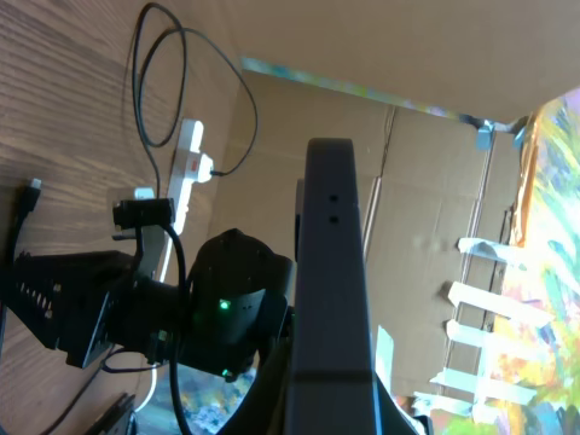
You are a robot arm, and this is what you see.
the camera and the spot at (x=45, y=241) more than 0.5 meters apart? no
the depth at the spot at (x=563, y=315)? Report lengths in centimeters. 111.4 centimeters
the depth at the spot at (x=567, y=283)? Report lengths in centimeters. 111.1 centimeters
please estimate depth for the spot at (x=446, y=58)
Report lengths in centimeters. 80.7 centimeters
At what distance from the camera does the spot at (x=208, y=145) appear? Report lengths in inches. 35.6 inches
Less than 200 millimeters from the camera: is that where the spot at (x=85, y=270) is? no
